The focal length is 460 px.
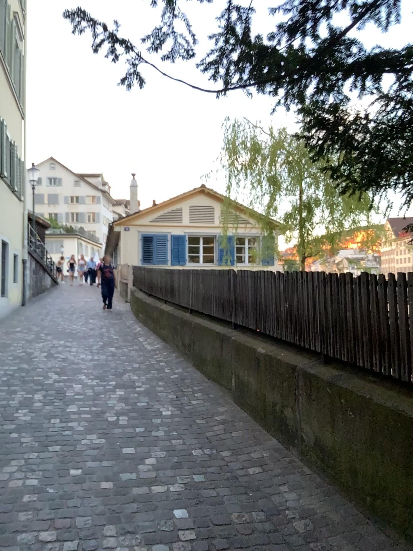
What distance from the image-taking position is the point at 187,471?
3.12 meters

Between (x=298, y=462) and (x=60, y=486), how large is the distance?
63.4 inches

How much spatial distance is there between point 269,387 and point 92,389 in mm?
1999

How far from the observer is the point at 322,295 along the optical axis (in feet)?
10.7

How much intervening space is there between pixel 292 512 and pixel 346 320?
119 centimetres

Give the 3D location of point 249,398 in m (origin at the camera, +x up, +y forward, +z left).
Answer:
(-1.20, 4.29, -0.41)

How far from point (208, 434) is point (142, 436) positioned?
542 mm

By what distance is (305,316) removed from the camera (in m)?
3.52

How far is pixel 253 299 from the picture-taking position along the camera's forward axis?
448 centimetres

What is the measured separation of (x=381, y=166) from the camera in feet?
7.75

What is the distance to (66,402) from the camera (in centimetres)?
441

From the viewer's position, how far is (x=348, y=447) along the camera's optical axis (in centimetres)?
275

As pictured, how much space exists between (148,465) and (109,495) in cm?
46

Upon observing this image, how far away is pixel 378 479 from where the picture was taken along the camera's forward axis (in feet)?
8.09

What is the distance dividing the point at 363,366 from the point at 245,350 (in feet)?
5.85

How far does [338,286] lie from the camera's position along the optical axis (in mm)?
3086

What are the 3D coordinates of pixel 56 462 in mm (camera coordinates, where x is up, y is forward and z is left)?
(-1326, 3158, 1027)

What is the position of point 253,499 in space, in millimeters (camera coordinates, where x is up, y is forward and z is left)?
(-1395, 2795, -293)
